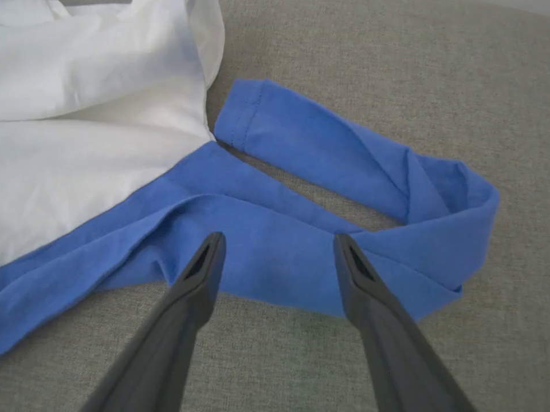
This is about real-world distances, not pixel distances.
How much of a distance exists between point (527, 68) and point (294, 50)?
185 millimetres

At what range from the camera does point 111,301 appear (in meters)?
0.145

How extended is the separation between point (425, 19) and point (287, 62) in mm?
131

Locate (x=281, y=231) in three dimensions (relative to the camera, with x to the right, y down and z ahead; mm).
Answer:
(3, 12, 138)

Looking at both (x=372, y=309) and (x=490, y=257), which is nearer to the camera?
(x=372, y=309)

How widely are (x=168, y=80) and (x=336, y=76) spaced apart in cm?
11.0

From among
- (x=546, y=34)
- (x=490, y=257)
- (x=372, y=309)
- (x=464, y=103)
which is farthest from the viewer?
(x=546, y=34)

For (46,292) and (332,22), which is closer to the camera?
(46,292)

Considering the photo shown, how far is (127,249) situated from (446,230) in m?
0.154

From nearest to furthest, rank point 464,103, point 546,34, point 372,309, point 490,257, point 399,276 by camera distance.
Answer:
point 372,309 → point 399,276 → point 490,257 → point 464,103 → point 546,34

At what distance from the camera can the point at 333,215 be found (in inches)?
6.19

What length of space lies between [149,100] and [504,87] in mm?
249

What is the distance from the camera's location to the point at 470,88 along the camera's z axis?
0.198 metres

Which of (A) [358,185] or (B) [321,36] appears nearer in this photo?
(A) [358,185]

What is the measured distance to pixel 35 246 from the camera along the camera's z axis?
5.91 inches

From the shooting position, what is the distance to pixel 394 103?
18.9 centimetres

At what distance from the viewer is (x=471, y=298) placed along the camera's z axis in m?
0.150

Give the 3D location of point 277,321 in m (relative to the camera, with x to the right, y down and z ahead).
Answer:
(0.001, 0.059, 0.145)

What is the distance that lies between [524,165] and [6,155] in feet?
1.067

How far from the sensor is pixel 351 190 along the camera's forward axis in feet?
0.527

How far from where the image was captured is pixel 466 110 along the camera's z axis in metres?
0.191

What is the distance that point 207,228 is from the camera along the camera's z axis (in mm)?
141

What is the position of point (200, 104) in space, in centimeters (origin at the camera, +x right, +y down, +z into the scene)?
(-4.3, -6.0, 16.6)
